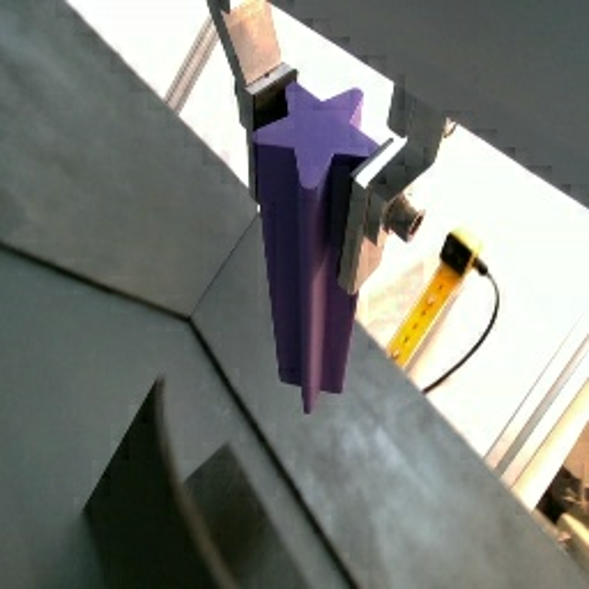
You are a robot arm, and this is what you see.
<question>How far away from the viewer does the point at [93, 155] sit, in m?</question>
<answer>0.384</answer>
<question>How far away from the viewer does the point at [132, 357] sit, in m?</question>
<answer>0.349</answer>
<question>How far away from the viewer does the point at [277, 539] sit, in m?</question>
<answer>0.252</answer>
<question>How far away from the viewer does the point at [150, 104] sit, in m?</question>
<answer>0.454</answer>
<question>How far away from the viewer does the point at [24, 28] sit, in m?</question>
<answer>0.333</answer>
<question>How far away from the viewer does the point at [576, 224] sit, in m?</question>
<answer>0.512</answer>
